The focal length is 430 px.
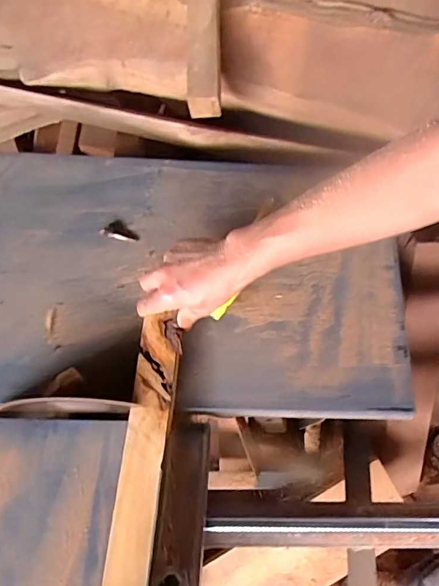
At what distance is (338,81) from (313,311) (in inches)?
17.43

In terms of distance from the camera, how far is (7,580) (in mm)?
463

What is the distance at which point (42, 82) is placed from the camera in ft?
3.08

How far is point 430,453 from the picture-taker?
3.590ft

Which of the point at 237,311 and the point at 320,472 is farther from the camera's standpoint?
the point at 320,472

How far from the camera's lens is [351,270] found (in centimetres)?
60.7

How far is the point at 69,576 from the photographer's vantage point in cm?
45.7

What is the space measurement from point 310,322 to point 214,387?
0.16m

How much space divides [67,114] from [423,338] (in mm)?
838

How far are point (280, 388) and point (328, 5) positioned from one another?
0.71 m

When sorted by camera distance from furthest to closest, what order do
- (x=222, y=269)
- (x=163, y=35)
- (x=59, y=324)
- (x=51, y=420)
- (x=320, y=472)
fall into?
(x=320, y=472) > (x=163, y=35) > (x=59, y=324) > (x=51, y=420) > (x=222, y=269)

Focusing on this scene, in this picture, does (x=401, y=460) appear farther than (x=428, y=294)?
Yes

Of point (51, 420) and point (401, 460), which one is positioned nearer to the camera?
point (51, 420)

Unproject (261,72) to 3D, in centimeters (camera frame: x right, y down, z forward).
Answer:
(8.3, -38.2, 80.6)

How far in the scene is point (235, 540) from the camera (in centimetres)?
51.5

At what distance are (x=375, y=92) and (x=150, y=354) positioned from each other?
597 mm

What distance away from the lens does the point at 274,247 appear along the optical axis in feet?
1.46

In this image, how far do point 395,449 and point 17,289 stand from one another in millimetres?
879

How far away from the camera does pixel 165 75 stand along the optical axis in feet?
2.82

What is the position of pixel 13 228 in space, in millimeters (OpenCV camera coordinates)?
(-289, -86, 692)

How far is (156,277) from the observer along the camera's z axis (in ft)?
1.68

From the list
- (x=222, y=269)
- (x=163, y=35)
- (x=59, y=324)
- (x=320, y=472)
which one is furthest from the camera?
(x=320, y=472)

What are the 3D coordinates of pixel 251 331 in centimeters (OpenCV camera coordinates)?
(4.6, 5.5, 57.4)
